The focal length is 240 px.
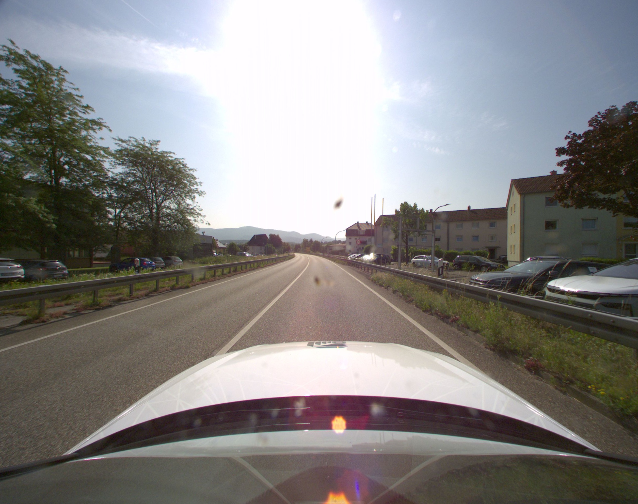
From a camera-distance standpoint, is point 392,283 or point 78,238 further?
point 78,238

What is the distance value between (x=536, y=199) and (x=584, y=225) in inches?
194

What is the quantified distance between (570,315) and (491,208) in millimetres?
58250

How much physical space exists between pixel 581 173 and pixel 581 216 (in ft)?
60.9

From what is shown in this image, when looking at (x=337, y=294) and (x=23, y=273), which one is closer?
(x=337, y=294)

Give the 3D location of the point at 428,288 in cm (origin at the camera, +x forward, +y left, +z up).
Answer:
(709, -311, -111)

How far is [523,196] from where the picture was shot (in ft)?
89.5

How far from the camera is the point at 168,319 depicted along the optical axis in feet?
18.5

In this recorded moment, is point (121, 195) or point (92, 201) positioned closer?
point (92, 201)

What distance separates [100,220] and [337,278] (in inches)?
952

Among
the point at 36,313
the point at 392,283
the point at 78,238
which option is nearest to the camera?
the point at 36,313

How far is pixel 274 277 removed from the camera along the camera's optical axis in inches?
581

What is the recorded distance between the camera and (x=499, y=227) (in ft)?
152

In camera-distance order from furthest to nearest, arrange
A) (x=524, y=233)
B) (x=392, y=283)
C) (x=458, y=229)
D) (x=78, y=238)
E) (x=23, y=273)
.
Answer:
(x=458, y=229)
(x=524, y=233)
(x=78, y=238)
(x=23, y=273)
(x=392, y=283)

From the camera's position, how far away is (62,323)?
5474 mm

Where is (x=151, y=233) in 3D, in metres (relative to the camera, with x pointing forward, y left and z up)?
(31.68, 22.83, 2.25)

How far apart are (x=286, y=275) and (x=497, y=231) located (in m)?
47.6

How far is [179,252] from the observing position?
1613 inches

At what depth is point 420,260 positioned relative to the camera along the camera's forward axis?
26.8 m

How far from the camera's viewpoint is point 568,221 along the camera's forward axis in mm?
25350

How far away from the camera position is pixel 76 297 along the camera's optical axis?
7.97 metres

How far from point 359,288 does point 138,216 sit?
1519 inches

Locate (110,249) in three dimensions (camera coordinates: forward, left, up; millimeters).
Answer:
(27896, 24868, 177)
